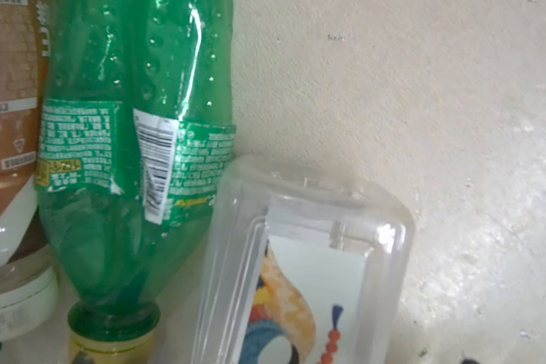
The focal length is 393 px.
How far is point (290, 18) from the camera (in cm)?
16.0
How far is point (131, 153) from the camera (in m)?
0.133
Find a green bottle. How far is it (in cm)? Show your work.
Pixel: (137, 57)
Endpoints: (45, 93), (231, 110)
Span in pixels = √((231 − 45)² + (110 − 93)²) = 187 px
Real span ≈ 6.1 cm
Depth = focal length × real span / span in pixels = 393 × 6.1 / 187 = 12.8 cm
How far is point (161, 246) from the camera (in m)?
0.126
